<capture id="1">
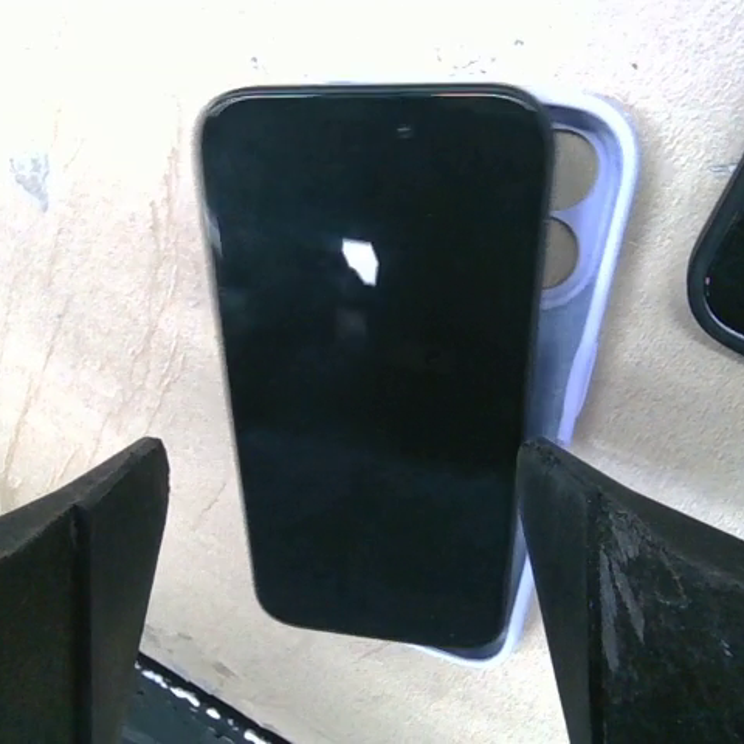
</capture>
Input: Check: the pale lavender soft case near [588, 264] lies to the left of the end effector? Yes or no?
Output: No.
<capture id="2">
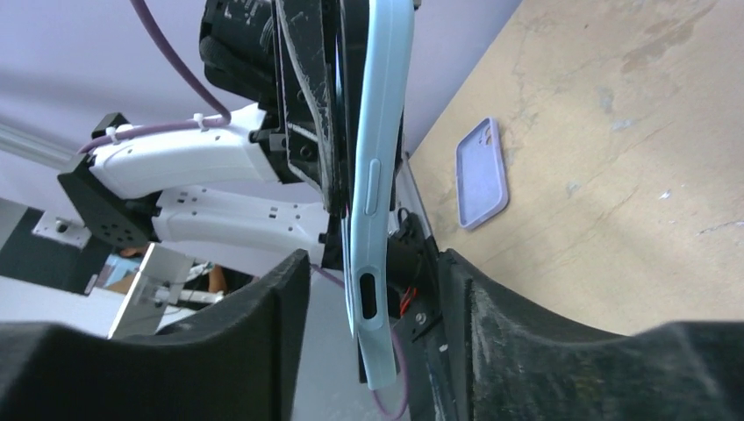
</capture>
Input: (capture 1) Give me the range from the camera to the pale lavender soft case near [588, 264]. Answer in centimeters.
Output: 14.6 centimetres.
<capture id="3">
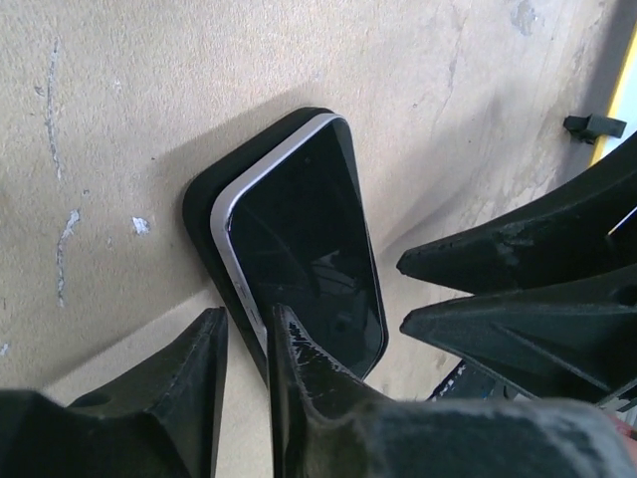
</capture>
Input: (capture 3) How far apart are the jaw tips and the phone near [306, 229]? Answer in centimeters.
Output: 4.1 centimetres.
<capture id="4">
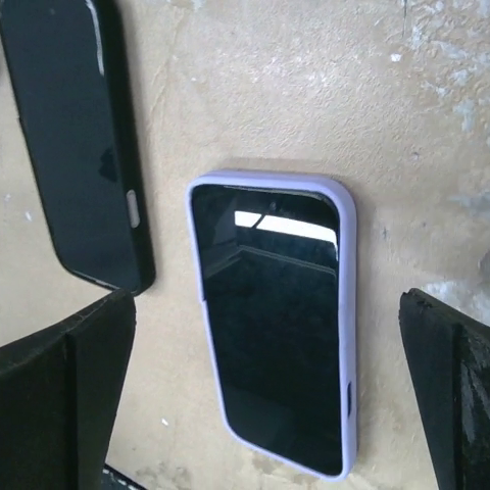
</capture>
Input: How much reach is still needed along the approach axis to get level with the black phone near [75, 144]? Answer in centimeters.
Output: 9.6 centimetres.
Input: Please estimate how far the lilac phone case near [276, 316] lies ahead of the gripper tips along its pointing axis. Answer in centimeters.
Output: 1.6 centimetres.
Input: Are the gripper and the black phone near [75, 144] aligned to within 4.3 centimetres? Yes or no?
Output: No.
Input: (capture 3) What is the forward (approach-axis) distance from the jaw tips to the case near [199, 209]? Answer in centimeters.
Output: 2.1 centimetres.
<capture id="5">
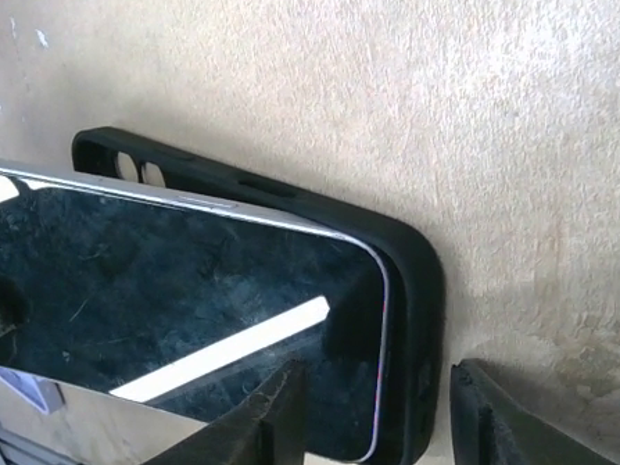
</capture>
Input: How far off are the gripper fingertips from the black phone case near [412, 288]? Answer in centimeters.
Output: 2.5 centimetres.
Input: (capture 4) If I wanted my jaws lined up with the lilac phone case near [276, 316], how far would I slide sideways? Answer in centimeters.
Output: Right 0.3 centimetres.
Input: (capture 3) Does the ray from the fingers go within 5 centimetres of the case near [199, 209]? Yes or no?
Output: Yes.
